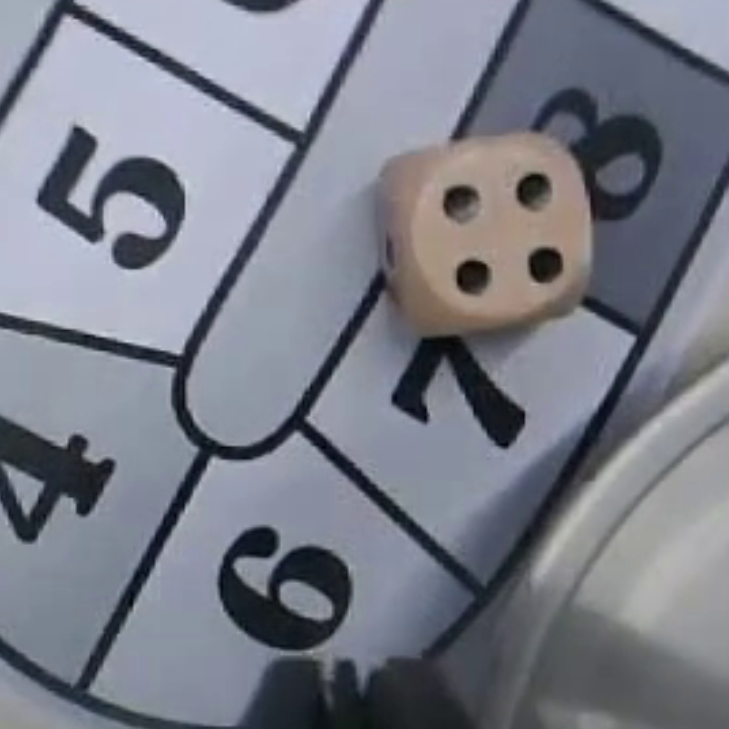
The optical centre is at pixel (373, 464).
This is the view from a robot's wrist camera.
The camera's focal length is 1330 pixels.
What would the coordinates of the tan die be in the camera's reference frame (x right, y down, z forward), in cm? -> (1.7, -3.7, 20.2)
